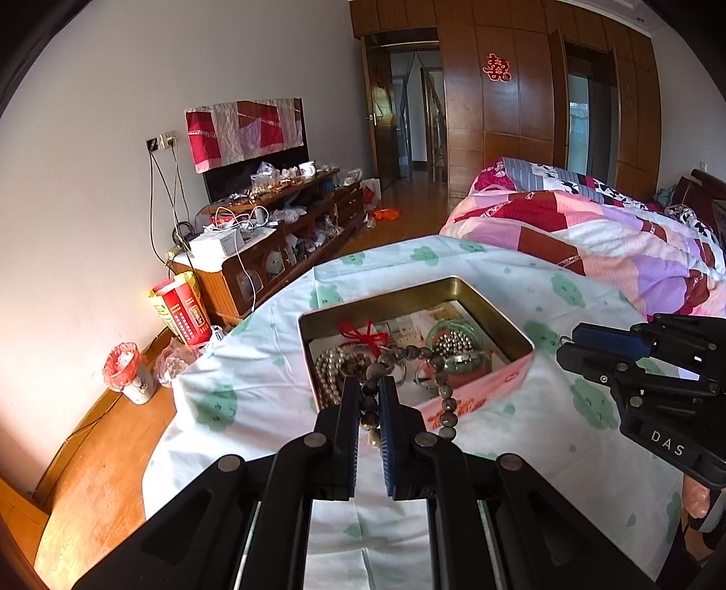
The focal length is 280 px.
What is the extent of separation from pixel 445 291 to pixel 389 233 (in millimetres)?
1862

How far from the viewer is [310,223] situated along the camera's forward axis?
160.3 cm

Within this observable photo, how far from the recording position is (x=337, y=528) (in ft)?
0.50

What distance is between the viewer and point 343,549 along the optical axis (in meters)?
0.14

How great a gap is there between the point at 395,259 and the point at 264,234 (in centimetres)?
94.2

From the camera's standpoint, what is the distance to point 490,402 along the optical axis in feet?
0.76

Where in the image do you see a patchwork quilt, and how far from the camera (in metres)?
(590, 236), 0.576 metres

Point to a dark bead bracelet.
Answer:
(411,354)

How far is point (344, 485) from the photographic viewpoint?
66 mm

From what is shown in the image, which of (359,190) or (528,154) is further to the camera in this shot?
(528,154)

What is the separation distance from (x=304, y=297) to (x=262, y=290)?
1.02 m

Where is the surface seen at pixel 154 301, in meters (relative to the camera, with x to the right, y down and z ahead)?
(-1.000, -0.053, 1.047)

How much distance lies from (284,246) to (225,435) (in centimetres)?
135.6

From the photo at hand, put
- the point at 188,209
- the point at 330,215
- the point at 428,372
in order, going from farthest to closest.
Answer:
the point at 330,215 > the point at 188,209 > the point at 428,372

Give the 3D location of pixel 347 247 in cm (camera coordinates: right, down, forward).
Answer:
(-13.1, -45.9, 193.3)

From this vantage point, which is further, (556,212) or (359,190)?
(359,190)

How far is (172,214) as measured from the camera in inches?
44.04

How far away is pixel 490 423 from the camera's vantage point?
215 millimetres

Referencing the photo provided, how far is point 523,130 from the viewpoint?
2075 mm

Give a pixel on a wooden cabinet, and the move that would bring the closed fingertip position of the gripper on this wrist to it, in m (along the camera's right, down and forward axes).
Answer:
(282,245), offset (-0.444, -0.389, 1.274)
